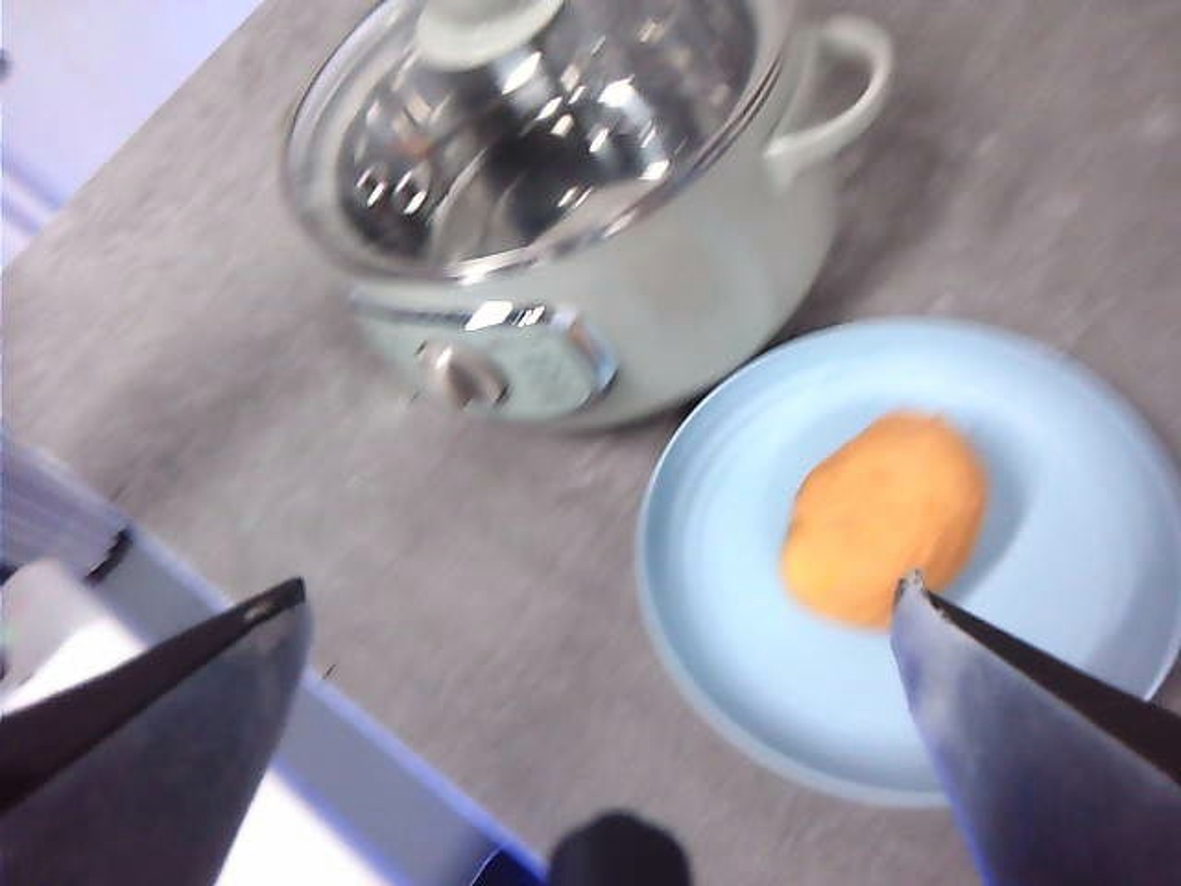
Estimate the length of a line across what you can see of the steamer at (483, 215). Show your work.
Real size ≈ 24.4 cm
Endpoints: (292, 215), (835, 215)
Size in the image = 835 - 292 = 543 px
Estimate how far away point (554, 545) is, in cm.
39.9
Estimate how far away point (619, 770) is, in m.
0.338
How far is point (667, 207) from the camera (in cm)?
30.5
